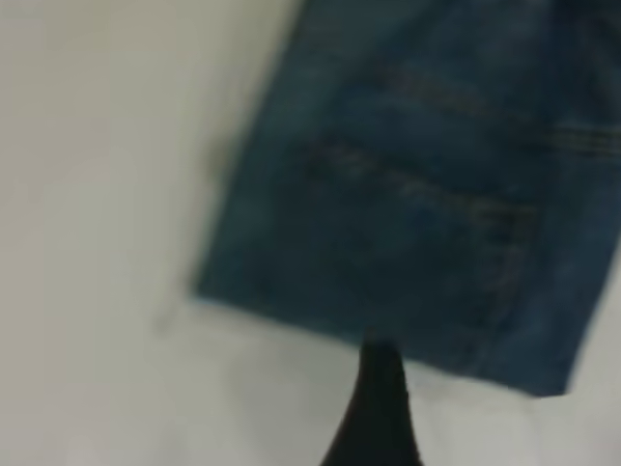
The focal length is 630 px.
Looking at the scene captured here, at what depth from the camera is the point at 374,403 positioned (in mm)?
101

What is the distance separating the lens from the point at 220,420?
317mm

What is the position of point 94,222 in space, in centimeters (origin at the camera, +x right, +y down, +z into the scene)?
(-10.8, -0.5, 32.1)

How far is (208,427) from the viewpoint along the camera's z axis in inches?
12.45

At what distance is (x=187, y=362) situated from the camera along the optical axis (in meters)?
0.317

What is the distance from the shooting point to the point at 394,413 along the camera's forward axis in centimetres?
9.8

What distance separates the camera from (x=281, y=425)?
31.7cm

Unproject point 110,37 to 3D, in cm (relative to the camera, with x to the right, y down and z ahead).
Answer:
(-10.1, -9.9, 32.7)

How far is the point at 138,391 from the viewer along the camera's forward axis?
1.035 ft

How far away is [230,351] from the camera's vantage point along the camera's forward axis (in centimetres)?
31.9

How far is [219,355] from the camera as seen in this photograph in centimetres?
31.8
